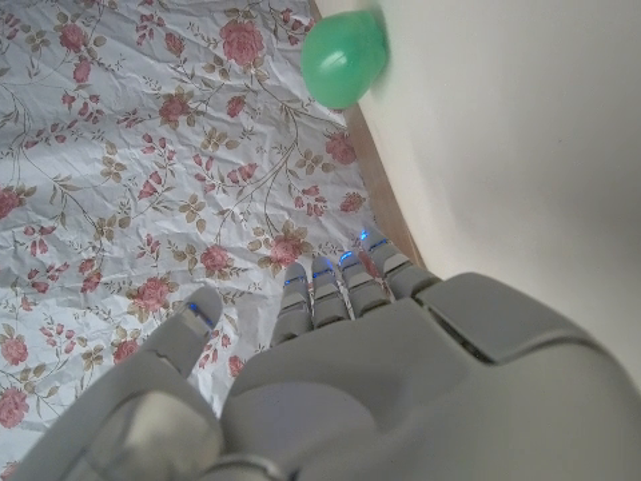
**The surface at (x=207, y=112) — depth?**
Looks like 56.8 cm.

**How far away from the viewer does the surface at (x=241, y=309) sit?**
50.6 cm.

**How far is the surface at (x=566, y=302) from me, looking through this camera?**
It's about 14.0 cm away.

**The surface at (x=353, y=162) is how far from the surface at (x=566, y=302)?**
roughly 45.1 cm

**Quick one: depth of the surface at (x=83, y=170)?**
Somewhere near 55.7 cm.

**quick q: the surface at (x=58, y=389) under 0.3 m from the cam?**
no

